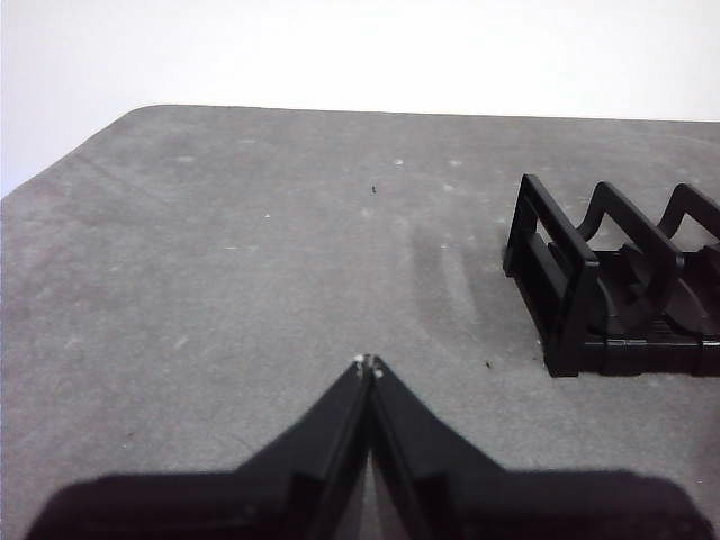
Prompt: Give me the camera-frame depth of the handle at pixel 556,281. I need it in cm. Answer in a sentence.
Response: The handle at pixel 556,281 sits 31.0cm from the camera.

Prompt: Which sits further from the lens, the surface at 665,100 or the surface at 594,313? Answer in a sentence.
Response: In terms of distance to the camera, between the surface at 594,313 and the surface at 665,100 the larger belongs to the surface at 665,100.

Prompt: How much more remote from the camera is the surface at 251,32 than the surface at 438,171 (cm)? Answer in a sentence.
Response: Subtracting the depth of the surface at 438,171 from that of the surface at 251,32 gives 12.5cm.

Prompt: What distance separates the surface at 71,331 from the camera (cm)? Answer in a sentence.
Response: The estimated depth of the surface at 71,331 from the camera is 31.9cm.

